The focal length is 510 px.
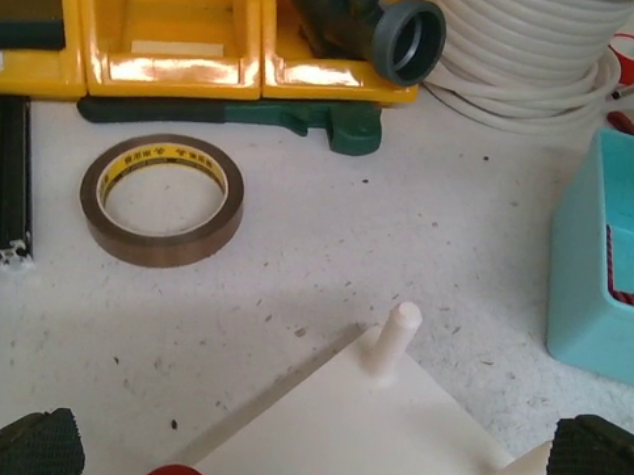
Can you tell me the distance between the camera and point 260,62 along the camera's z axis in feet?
1.225

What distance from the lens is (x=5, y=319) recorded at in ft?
0.892

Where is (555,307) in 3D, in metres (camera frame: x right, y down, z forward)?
(0.146, 0.043, 0.310)

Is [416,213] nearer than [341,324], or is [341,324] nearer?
[341,324]

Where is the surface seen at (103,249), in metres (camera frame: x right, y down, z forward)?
(-0.129, 0.008, 0.308)

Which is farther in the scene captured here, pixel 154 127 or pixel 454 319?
pixel 154 127

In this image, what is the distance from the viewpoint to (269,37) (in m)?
0.372

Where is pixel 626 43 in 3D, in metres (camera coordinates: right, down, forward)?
(0.329, -0.205, 0.549)

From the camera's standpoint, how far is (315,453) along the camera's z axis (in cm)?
23.8

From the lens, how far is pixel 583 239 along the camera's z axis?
297 millimetres

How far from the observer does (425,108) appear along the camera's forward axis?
1.446 feet

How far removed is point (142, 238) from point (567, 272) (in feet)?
0.834

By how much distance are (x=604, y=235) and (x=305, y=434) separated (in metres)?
0.189

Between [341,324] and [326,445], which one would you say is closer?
[326,445]

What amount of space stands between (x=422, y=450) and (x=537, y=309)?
0.430 feet

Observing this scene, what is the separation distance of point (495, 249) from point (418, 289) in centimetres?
7.0

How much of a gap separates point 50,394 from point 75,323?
4.1 centimetres

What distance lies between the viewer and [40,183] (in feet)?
1.097

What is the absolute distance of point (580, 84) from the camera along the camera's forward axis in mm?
434

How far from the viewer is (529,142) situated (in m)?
0.431

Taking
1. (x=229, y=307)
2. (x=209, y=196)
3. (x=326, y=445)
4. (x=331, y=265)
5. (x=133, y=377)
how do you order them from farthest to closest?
(x=209, y=196)
(x=331, y=265)
(x=229, y=307)
(x=133, y=377)
(x=326, y=445)

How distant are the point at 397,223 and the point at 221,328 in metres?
0.142

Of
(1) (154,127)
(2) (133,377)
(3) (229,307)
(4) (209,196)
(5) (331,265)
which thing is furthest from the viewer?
(1) (154,127)
